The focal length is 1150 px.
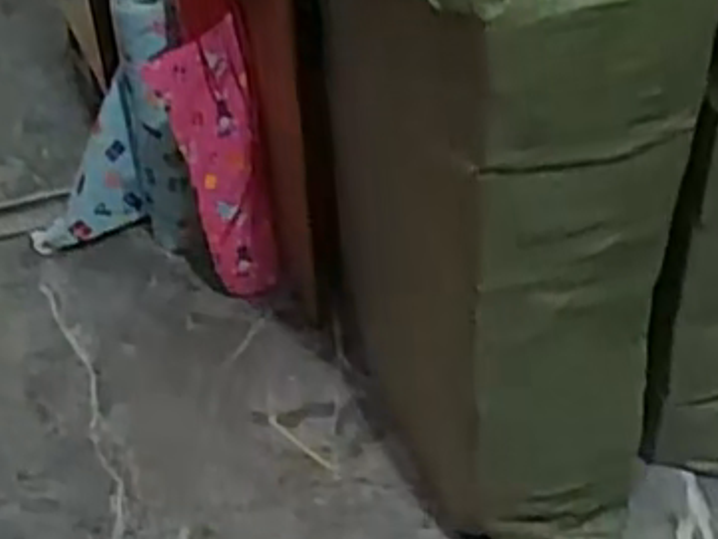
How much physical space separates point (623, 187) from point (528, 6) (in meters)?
0.26

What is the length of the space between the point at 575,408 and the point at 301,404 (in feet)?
1.88

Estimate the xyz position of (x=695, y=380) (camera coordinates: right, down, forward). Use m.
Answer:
(0.445, 0.148, 1.556)

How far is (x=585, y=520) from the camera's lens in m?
1.56

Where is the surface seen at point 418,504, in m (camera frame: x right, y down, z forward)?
(0.088, 0.347, 1.702)

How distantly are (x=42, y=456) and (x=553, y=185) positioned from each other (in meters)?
0.98

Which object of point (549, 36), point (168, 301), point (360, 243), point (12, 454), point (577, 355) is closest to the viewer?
point (549, 36)

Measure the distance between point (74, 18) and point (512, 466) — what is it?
1668mm

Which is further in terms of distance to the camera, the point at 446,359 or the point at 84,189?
the point at 84,189

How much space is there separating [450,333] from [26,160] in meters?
1.50

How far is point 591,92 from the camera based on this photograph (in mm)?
1136

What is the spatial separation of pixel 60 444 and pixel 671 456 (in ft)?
3.06

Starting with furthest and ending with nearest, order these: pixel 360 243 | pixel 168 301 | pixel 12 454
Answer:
pixel 168 301, pixel 12 454, pixel 360 243

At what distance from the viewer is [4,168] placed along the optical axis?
8.156 ft

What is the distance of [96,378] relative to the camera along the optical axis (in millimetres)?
1929

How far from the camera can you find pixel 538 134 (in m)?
1.15

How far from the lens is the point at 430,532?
165.4 centimetres

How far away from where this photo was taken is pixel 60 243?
2.21m

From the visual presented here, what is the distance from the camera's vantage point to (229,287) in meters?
2.09

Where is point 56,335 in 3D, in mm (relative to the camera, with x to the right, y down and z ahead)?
(-529, 115, 1987)

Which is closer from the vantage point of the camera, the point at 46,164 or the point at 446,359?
the point at 446,359

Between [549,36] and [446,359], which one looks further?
[446,359]

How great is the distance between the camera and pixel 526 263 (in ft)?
4.08
